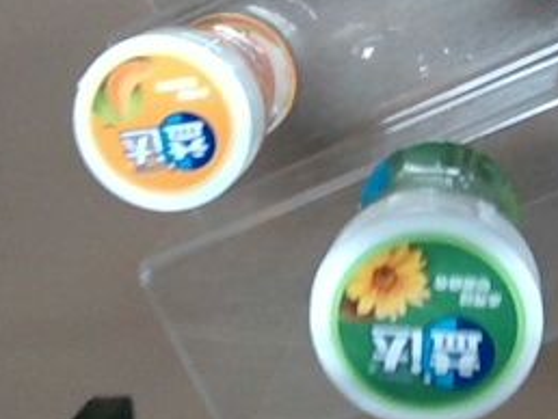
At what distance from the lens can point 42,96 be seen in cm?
45.5

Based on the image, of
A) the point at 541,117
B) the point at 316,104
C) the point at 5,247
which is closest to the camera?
the point at 541,117

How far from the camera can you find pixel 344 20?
40.6 centimetres

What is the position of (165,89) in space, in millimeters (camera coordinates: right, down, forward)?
(-33, -36, 256)

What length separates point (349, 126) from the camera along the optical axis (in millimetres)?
421

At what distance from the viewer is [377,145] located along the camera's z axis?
16.21 inches

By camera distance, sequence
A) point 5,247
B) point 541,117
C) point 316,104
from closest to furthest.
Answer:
point 541,117 → point 316,104 → point 5,247

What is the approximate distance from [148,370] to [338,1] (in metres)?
0.229

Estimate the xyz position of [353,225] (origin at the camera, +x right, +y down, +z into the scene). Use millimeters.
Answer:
(18, 4, 202)

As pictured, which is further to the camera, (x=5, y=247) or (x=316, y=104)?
(x=5, y=247)

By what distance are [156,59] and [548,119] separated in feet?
0.438

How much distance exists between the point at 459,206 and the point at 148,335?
1.040 ft

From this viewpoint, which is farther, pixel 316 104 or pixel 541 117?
pixel 316 104

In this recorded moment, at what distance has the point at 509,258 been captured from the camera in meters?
0.187

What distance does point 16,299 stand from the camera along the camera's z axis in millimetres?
493

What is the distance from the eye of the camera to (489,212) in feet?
0.630

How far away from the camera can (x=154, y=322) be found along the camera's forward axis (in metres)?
0.480

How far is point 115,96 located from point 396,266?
112 mm

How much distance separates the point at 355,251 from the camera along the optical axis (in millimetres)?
194

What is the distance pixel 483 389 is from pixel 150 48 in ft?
0.449

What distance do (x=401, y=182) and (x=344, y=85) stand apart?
0.198 meters

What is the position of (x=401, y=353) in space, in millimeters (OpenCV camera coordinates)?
(29, 34, 198)

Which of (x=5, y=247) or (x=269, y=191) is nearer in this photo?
(x=269, y=191)
